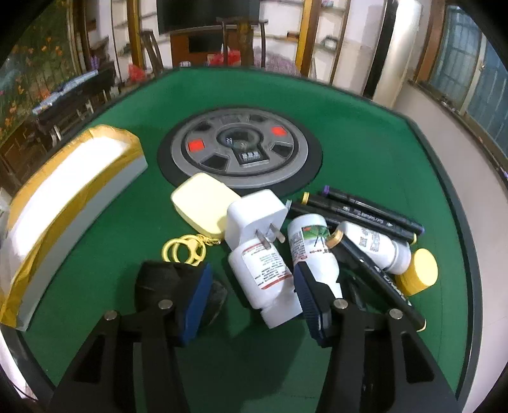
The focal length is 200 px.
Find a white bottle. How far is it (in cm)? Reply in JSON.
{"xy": [262, 273], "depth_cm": 12.3}
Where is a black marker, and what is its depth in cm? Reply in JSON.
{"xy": [364, 204], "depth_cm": 18.6}
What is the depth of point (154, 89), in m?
0.408
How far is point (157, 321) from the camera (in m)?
0.061
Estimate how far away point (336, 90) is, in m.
0.460
